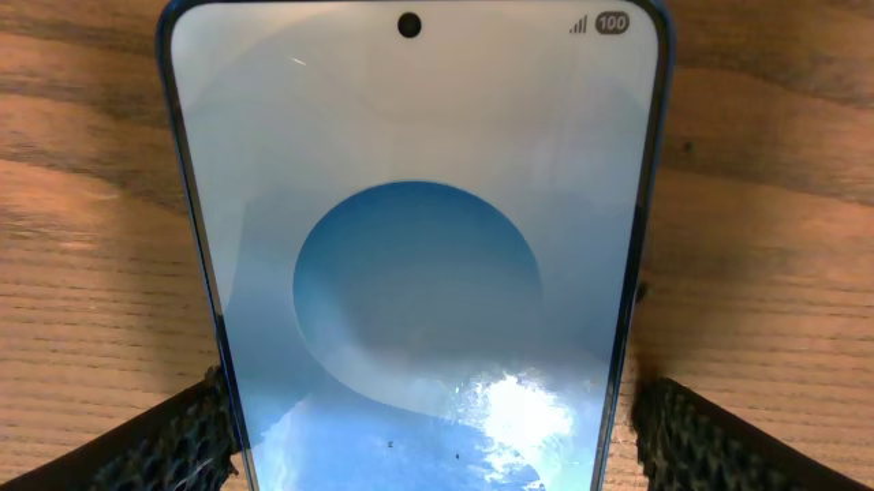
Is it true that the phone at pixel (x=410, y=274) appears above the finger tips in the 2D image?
yes

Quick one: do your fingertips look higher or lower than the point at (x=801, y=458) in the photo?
higher

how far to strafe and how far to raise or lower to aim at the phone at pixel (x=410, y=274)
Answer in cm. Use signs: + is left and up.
[0.4, 3.3]

